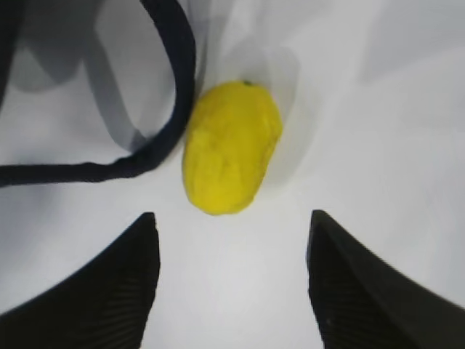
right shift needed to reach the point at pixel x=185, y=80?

No

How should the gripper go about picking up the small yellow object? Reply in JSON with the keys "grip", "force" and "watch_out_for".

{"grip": "close the two fingers on opposite sides of it", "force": "gentle, as it may be soft", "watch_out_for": "the black curved band right beside it"}

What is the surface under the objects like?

Plain, white and smooth-looking

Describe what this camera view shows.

A small, lumpy yellow object lies on a plain white surface, with a black curved band next to it at the upper left. Two dark gripper fingers reach in from the bottom corners. The picture is rather blurry, and soft shadows fall across the surface.

